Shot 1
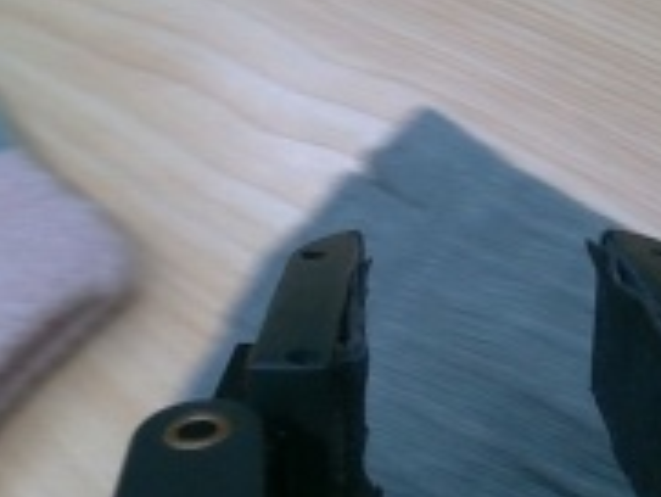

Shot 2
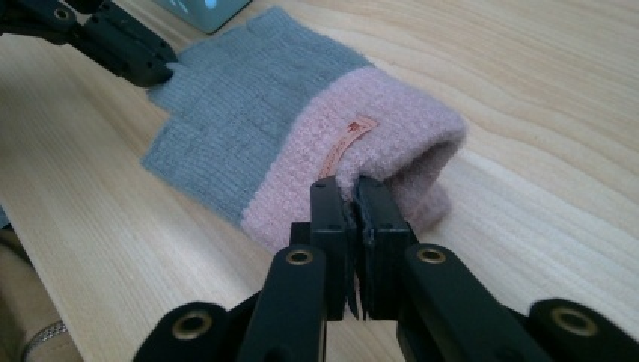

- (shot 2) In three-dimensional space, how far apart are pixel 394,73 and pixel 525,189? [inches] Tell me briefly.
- Between pixel 394,73 and pixel 525,189, the distance is 3.9 in.
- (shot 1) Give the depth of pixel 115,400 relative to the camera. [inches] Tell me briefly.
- The z-distance from the camera to pixel 115,400 is 7.0 in.
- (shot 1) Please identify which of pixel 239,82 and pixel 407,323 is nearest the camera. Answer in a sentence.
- Checking pixel 239,82 against pixel 407,323, the one with less depth is pixel 407,323.
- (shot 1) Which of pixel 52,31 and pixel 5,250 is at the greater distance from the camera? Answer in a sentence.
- Between pixel 5,250 and pixel 52,31, the one that lies farther from the camera is pixel 52,31.
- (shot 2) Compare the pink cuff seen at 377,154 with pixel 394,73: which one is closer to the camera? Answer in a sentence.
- Comparing how far the pink cuff seen at 377,154 and pixel 394,73 are from the camera, the nearer is the pink cuff seen at 377,154.
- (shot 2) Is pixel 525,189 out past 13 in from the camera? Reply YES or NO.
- NO.
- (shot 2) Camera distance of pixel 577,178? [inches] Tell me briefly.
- In camera coordinates, pixel 577,178 has a depth of 6.3 in.
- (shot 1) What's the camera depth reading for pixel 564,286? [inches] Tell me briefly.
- Along the camera's viewing axis, pixel 564,286 is 6.8 in out.
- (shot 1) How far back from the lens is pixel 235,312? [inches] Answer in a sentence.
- The estimated depth of pixel 235,312 from the camera is 7.3 in.
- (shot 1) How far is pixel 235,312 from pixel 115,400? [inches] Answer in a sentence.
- The actual distance between pixel 235,312 and pixel 115,400 is close to 1.2 in.
